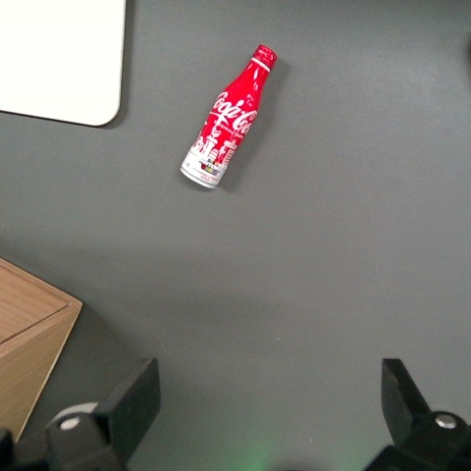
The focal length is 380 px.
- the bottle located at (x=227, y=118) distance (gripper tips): 0.366 m
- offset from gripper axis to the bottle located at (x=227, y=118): 0.068 m to the left, 0.156 m up
